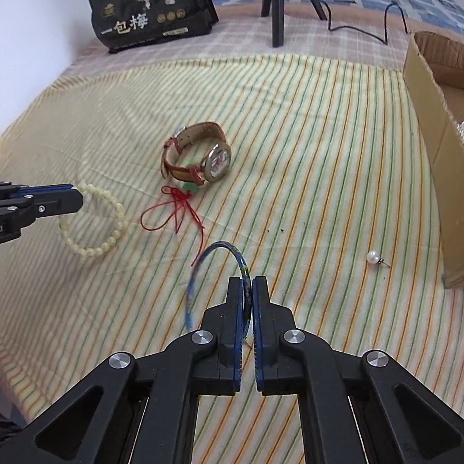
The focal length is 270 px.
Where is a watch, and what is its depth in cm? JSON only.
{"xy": [212, 168], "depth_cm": 20.4}
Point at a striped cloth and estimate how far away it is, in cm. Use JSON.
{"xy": [328, 180], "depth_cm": 19.5}
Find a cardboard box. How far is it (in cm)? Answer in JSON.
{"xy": [455, 82], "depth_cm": 21.8}
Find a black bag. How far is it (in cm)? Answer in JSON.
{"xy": [161, 4], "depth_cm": 33.2}
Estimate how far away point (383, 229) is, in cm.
17.0
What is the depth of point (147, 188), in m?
0.222
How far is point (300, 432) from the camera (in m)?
0.119
